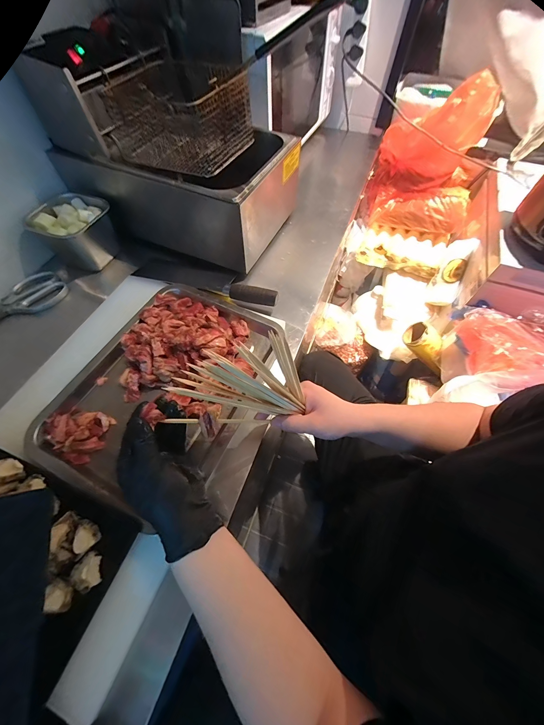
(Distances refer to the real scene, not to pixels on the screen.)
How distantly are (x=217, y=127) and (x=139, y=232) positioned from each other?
0.899ft

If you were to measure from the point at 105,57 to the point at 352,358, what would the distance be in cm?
96.0

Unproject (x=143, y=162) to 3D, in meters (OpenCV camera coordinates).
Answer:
(-0.243, -0.378, 0.512)

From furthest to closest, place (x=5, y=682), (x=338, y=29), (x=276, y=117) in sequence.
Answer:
1. (x=338, y=29)
2. (x=276, y=117)
3. (x=5, y=682)

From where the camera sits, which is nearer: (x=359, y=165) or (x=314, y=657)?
(x=314, y=657)

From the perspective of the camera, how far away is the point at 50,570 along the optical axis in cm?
28.5

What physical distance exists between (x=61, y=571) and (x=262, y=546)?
827 mm

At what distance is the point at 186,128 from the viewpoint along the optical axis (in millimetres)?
429

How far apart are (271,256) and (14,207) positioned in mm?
522

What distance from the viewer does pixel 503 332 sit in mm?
613

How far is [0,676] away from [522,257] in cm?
103.0

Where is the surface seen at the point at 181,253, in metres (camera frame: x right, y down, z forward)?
(-0.201, -0.242, 0.601)

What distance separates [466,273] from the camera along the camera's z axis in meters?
0.795

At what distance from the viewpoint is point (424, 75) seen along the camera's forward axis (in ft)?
2.615

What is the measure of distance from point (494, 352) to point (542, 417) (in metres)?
0.443

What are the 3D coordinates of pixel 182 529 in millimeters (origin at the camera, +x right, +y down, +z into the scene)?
(-93, 174, 282)

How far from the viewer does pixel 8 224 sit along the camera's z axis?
54.6 centimetres

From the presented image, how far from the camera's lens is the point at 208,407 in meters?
0.336

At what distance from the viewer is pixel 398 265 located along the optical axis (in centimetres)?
93.3

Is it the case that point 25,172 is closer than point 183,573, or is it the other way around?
point 183,573

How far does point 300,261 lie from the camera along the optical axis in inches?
23.94

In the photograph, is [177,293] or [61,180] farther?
[61,180]

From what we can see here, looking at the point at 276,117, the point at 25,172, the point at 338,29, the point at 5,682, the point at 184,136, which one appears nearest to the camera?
the point at 5,682
